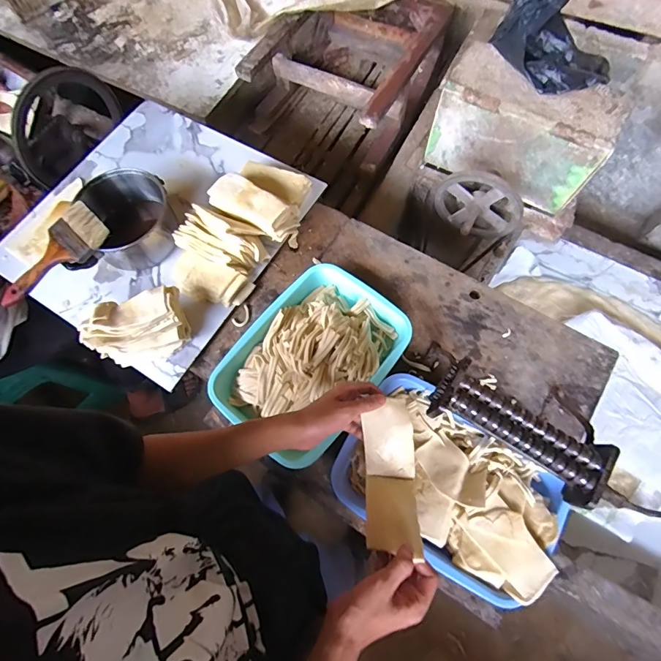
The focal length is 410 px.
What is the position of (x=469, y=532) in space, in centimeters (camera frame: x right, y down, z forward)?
(19.2, 27.9, 56.4)

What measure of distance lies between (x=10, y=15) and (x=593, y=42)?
1.829 metres

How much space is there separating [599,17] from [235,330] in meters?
1.508

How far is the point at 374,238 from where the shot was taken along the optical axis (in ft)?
2.559

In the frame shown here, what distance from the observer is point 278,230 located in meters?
0.697

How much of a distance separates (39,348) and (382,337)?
88.8cm

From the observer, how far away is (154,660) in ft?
0.927

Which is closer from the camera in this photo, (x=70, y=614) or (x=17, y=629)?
(x=17, y=629)

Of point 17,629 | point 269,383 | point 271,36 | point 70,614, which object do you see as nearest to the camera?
point 17,629

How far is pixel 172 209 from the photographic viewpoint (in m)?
0.833

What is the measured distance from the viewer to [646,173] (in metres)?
1.558

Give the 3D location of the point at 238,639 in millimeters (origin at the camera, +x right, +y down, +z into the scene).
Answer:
(-87, 294, 388)

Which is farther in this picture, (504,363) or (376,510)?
(504,363)

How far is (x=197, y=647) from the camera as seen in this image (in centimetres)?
31.1

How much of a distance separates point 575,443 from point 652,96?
1.510m

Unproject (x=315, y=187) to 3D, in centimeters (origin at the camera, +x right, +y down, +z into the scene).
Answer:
(-2.9, -27.6, 78.6)

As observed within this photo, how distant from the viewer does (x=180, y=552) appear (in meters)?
0.366

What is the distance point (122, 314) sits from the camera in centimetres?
64.4

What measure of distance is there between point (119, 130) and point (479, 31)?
1117mm

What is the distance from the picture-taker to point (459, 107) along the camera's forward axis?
86.1 cm

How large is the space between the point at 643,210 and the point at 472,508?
1.754 metres

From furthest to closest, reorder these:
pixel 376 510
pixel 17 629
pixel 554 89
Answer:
1. pixel 554 89
2. pixel 376 510
3. pixel 17 629
